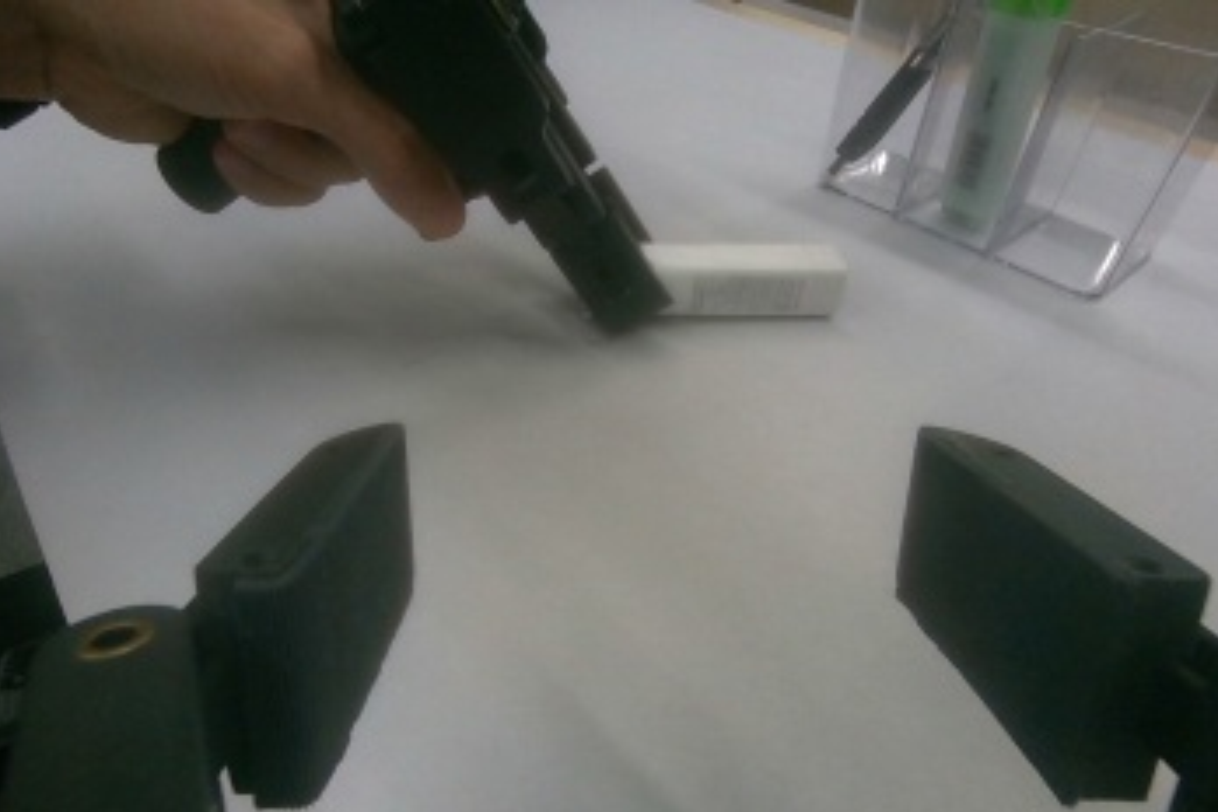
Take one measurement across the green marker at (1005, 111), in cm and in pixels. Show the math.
Physical span ~ 2.3 cm
Endpoints: (967, 99), (1030, 120)
Apparent span = sqrt((1030 - 967)**2 + (120 - 99)**2) = 66 px
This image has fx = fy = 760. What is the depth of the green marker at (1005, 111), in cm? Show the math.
Depth = focal length * physical span / apparent span = 760 * 2.3 / 66 = 26.5 cm
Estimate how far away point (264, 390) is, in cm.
23.5
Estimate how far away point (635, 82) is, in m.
0.443
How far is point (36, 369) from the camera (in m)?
0.241
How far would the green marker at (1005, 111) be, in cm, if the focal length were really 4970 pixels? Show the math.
Depth = focal length * physical span / apparent span = 4970 * 2.3 / 66 = 173.2 cm
